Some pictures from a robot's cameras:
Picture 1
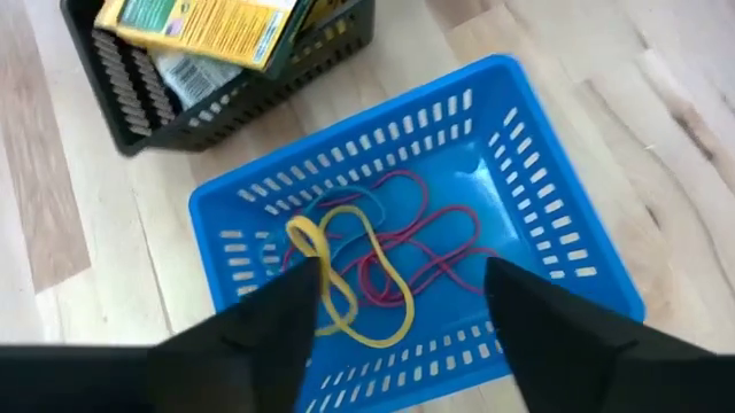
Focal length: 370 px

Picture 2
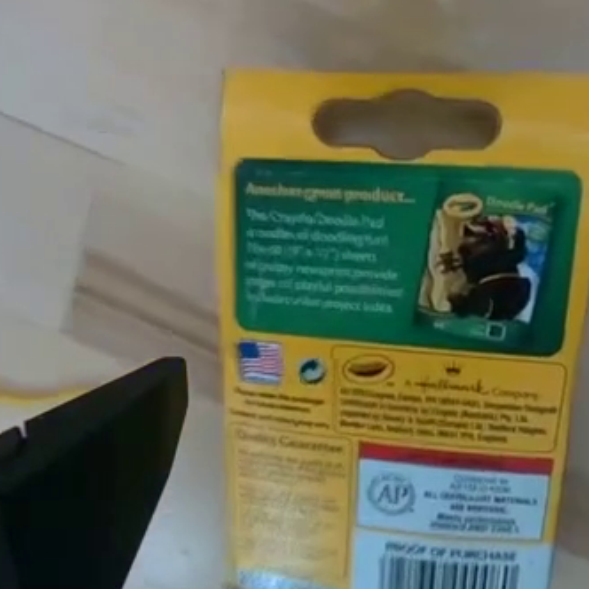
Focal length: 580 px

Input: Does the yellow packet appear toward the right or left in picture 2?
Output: right
